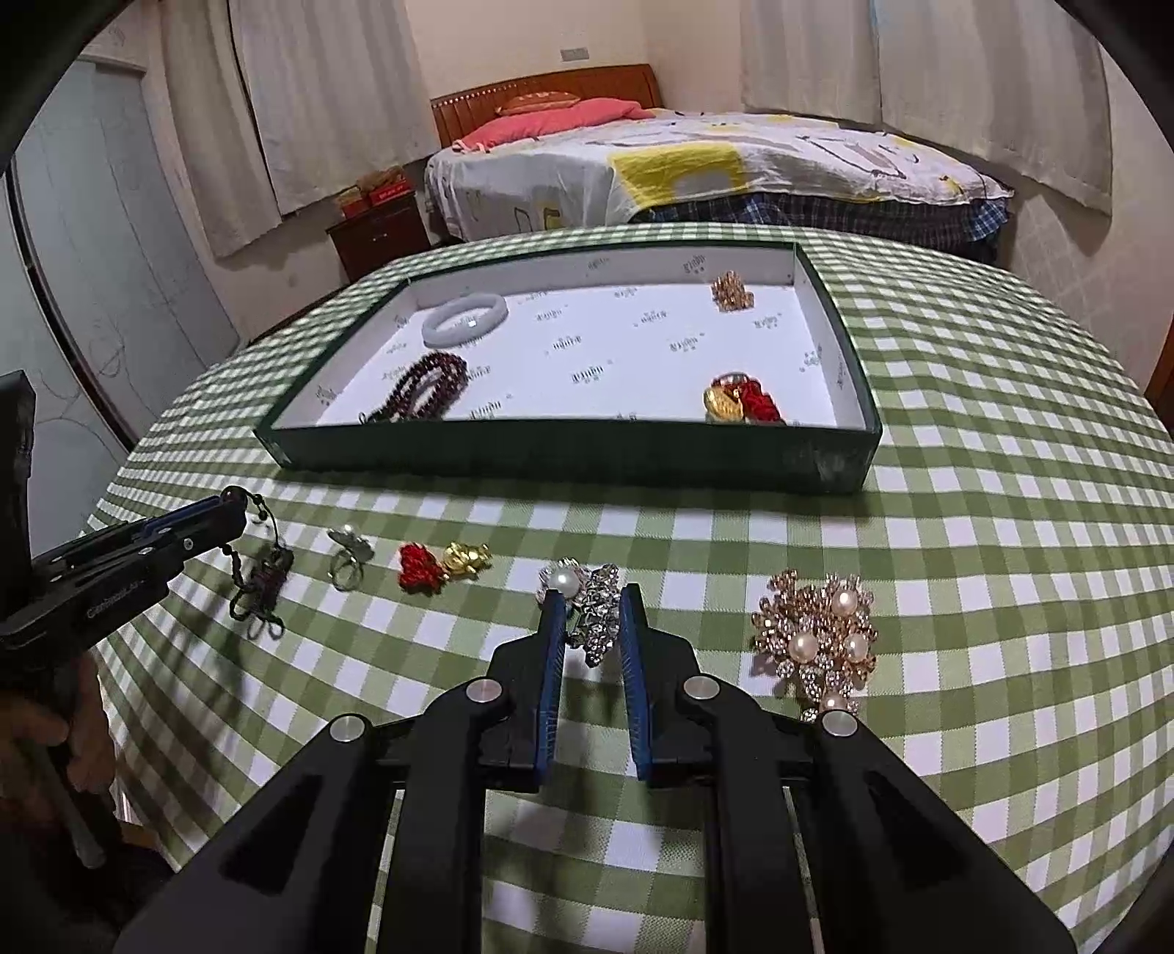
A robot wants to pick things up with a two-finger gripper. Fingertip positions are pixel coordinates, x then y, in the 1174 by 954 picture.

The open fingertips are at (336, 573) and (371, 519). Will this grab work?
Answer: Yes

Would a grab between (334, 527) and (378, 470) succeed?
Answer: No

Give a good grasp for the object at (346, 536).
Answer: [[340, 574], [372, 520]]

